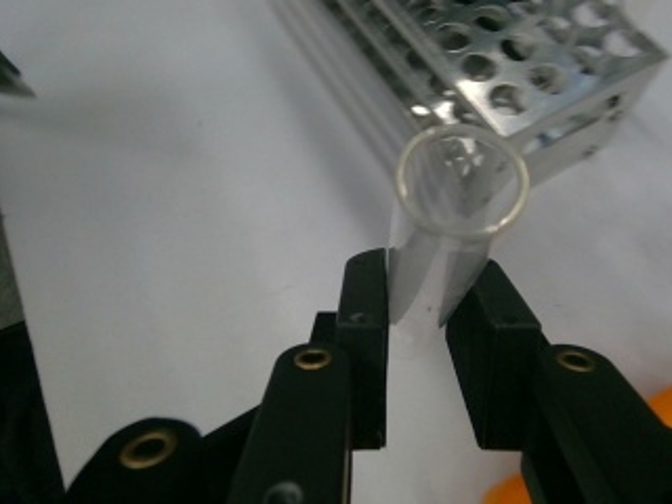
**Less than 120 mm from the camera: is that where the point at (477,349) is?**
Yes.

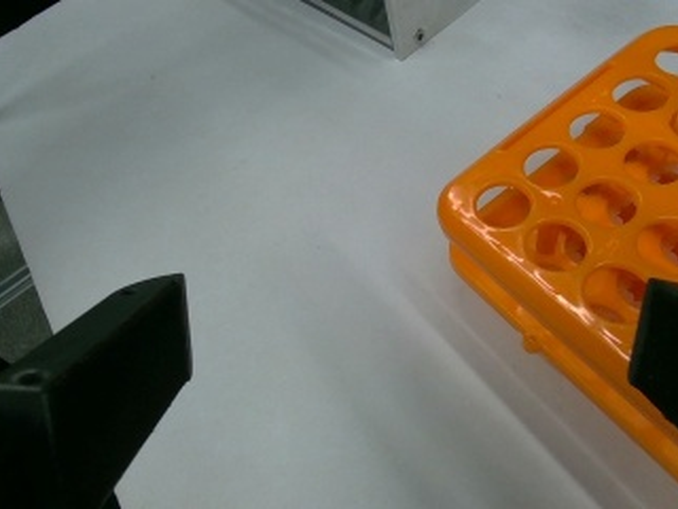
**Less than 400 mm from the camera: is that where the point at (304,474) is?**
Yes.

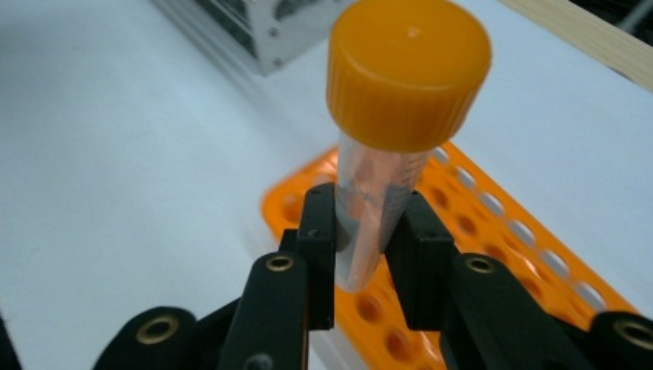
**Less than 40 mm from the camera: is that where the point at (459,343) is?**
No.

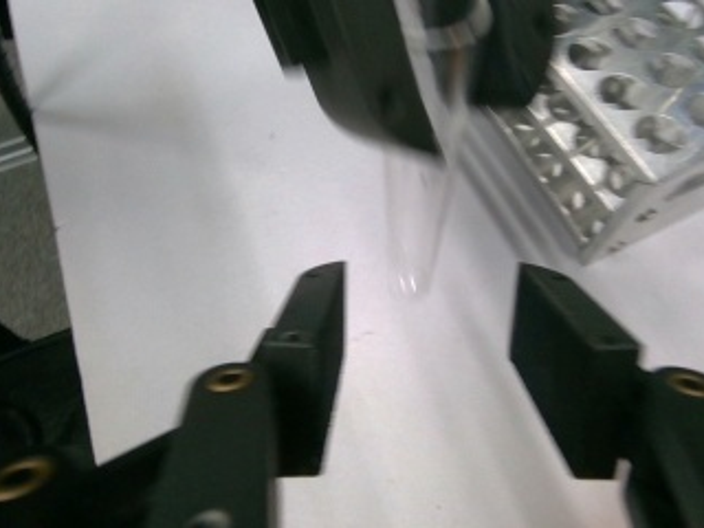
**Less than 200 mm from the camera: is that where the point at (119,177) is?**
No.

